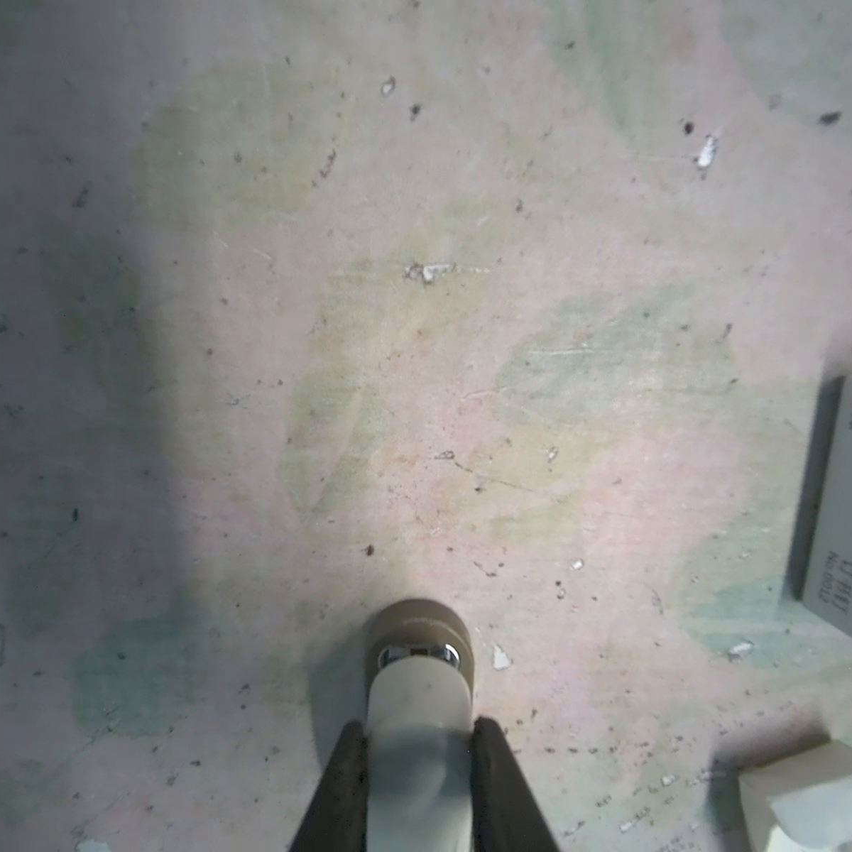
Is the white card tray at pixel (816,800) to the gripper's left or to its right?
right
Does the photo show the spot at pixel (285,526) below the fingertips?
no
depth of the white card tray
12.0 cm
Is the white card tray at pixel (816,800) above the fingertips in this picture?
no
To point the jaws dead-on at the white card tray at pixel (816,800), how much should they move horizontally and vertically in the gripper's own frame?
right: 10.2 cm; down: 3.7 cm
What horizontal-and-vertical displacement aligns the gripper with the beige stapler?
right: 0.1 cm; up: 0.8 cm
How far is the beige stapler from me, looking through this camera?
10.0 cm
